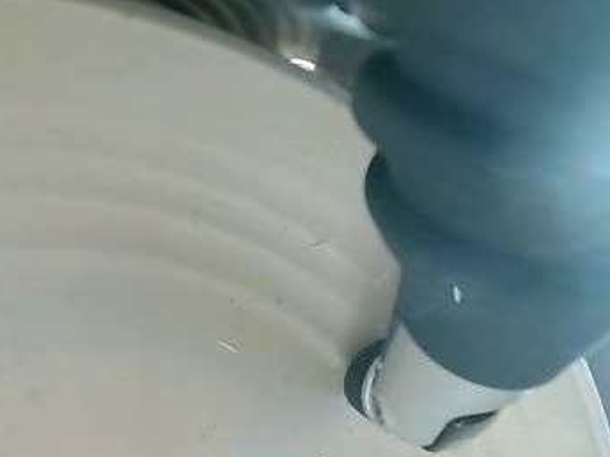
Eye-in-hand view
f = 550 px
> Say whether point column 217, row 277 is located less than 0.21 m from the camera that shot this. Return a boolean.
True
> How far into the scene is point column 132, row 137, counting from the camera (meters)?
About 0.089 m from the camera.
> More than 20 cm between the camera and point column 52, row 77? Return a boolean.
False
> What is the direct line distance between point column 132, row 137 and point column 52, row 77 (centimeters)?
approx 1.3 cm
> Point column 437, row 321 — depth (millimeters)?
Close to 64 mm.
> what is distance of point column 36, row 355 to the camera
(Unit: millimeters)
Looks like 97 mm.
